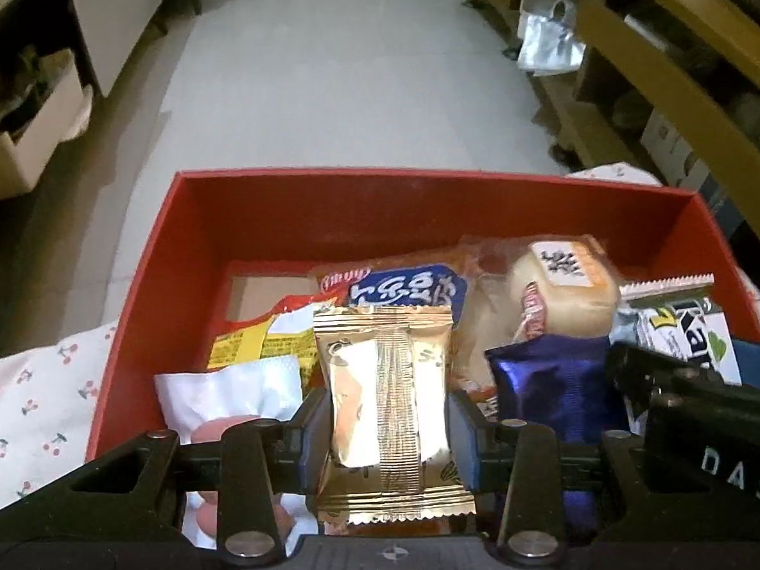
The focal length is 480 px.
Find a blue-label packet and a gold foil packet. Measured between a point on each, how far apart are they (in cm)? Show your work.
Blue-label packet: at (409, 289), depth ≈ 22.2 cm
Gold foil packet: at (386, 405), depth ≈ 15.4 cm
Gap in the image plane ≈ 3.9 cm
Depth gap = 22.2 − 15.4 = 6.8 cm
Total distance = √(gap in the image plane² + depth gap²) = √(3.9² + 6.8²) = 7.8 cm
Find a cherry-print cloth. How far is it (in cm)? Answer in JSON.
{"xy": [11, 418], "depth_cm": 19.9}
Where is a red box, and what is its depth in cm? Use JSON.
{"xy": [280, 209], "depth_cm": 24.4}
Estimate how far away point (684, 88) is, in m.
0.412
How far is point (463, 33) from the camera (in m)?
1.150
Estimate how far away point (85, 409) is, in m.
0.211
